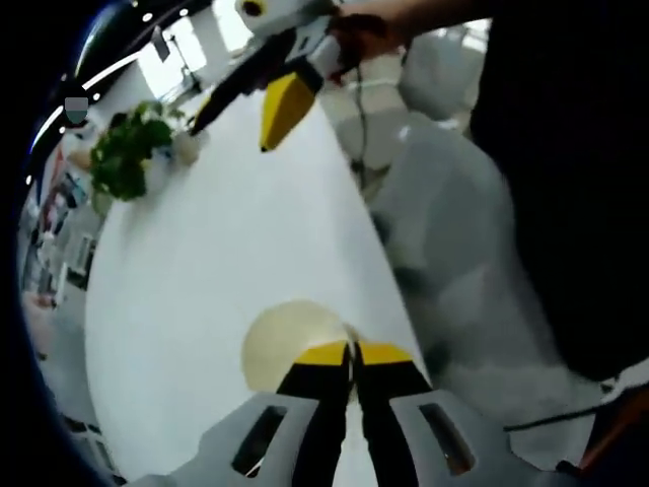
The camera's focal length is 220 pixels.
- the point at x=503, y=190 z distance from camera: 15.6 centimetres.
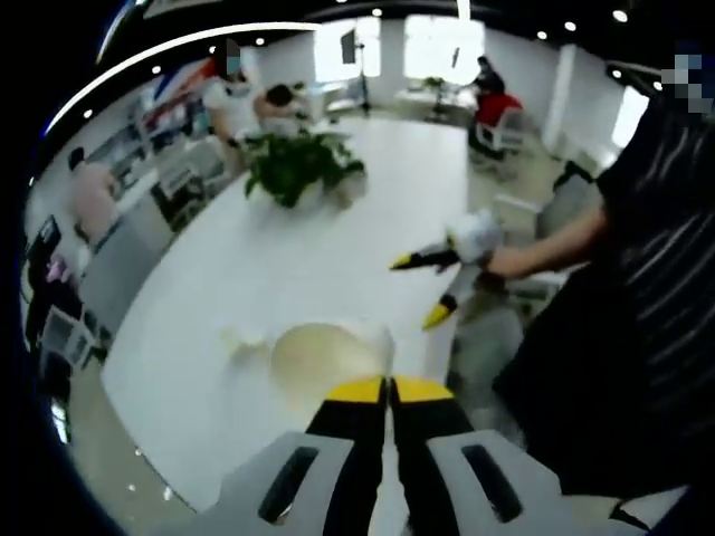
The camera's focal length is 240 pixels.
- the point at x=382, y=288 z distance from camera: 61.2 centimetres.
